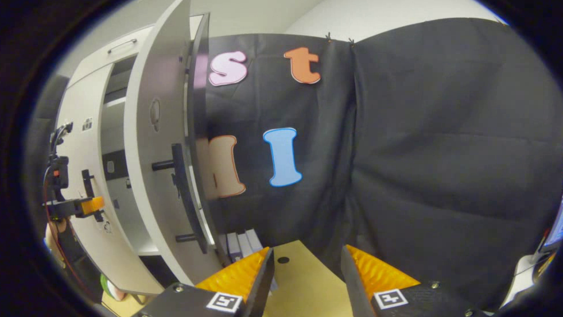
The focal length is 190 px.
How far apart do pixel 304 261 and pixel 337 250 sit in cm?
41.3

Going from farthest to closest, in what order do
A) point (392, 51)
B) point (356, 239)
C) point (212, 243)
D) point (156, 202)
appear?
point (356, 239), point (392, 51), point (212, 243), point (156, 202)

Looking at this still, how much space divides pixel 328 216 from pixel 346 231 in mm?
178

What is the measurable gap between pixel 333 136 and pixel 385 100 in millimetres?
316

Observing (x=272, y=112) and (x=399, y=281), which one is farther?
(x=272, y=112)

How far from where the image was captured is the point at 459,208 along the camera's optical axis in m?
0.369

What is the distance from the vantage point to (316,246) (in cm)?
90.3

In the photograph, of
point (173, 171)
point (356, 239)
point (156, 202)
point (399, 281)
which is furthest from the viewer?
point (356, 239)

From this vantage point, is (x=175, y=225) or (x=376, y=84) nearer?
(x=175, y=225)

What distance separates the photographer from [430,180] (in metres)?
0.492

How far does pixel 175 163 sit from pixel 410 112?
29.94 inches

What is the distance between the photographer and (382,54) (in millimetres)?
666

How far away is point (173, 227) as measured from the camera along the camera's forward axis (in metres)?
0.166

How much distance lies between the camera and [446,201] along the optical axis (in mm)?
421

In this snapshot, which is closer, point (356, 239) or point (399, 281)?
point (399, 281)

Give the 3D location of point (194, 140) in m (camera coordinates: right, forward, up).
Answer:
(-0.175, 0.338, 0.042)

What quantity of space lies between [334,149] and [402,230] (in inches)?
20.42

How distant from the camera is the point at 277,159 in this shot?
2.666 feet

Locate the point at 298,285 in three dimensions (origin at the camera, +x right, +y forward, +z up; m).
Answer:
(0.043, 0.493, -0.493)

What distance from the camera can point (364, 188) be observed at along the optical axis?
806mm

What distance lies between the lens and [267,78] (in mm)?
807

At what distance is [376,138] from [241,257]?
0.752 metres

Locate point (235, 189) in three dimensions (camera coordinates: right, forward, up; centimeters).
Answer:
(-20.0, 76.3, -14.6)
